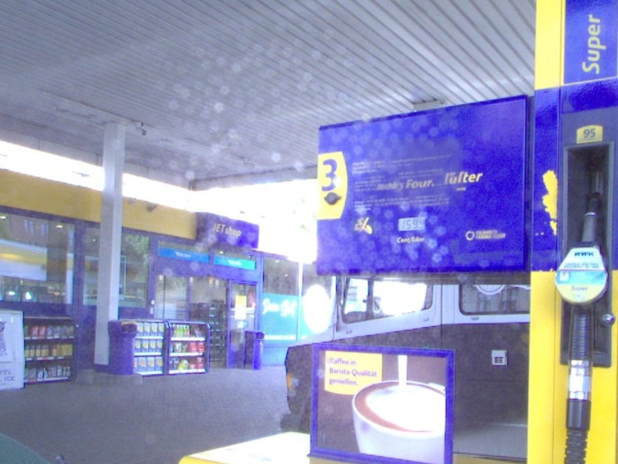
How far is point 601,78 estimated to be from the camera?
1171 mm

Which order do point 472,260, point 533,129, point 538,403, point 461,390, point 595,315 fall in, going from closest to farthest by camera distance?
1. point 595,315
2. point 472,260
3. point 533,129
4. point 538,403
5. point 461,390

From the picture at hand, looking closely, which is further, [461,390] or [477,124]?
[461,390]

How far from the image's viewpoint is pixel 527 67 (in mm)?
1202

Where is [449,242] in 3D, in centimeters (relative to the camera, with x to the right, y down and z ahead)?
(28, 2, 127)

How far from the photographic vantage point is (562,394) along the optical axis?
4.96 m

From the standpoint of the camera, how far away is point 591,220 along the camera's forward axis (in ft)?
4.20

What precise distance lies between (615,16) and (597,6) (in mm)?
250

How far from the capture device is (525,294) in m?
1.22

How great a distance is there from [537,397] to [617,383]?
1.85 ft

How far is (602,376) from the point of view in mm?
4806

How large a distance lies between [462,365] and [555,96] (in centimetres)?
450

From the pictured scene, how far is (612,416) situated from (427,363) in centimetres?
144

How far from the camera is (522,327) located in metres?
1.39

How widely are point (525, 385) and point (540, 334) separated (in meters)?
3.93

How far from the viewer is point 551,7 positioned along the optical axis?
1.21 m

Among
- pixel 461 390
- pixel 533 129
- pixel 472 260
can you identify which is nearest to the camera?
pixel 472 260

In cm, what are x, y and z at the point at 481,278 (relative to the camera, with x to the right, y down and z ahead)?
(39, 10, 147)

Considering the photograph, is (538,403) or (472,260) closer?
(472,260)

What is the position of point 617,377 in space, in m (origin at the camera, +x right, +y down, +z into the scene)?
(2.25, 1.01, 4.77)

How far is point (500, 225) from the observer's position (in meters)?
1.25

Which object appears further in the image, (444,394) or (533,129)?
(444,394)

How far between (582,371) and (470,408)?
0.90 m
